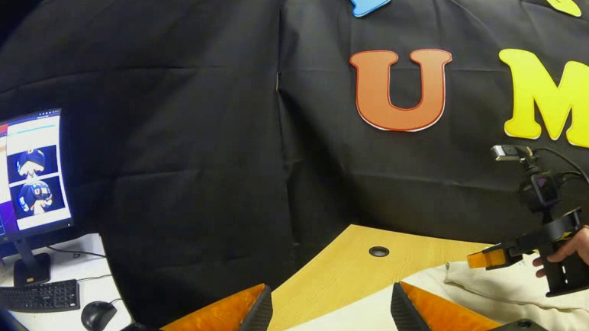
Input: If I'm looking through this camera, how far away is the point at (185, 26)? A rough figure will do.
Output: Approximately 60 cm.
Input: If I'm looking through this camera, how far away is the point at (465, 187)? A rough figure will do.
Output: Approximately 53 cm.
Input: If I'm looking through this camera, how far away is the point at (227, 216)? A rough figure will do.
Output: Approximately 74 cm.
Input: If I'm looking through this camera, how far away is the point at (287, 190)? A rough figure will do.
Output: Approximately 84 cm.
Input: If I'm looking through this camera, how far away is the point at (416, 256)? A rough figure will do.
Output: Approximately 47 cm.
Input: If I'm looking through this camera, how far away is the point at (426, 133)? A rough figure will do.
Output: Approximately 59 cm.
